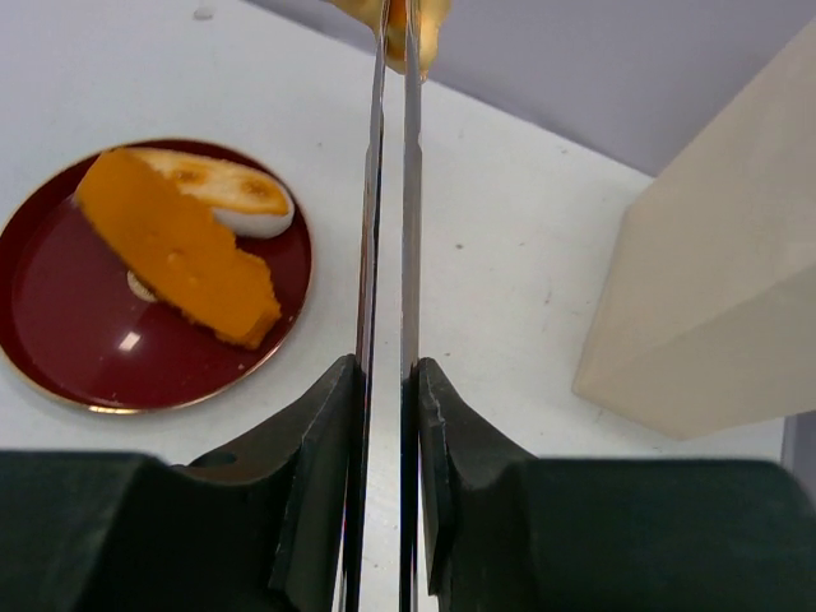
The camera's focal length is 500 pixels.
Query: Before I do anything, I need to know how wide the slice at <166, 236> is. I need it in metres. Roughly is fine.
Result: about 0.08 m
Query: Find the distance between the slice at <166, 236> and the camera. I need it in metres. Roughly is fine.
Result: about 0.45 m
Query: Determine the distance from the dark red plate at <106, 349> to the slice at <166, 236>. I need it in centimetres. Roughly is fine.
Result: about 12 cm
